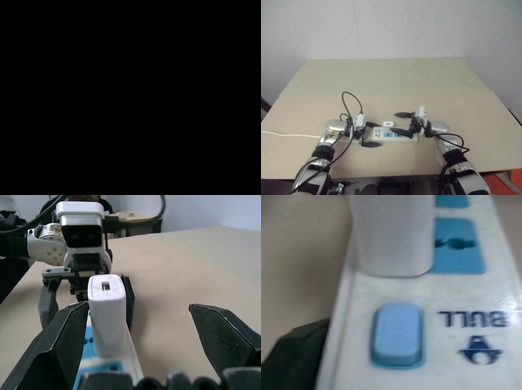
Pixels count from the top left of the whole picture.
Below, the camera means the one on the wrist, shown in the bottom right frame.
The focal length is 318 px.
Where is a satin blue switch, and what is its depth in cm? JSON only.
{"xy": [397, 335], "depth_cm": 8.0}
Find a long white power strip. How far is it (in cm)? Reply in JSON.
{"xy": [478, 374], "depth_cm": 7.8}
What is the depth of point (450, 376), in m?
0.08
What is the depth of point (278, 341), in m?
0.08
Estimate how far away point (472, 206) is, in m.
0.13
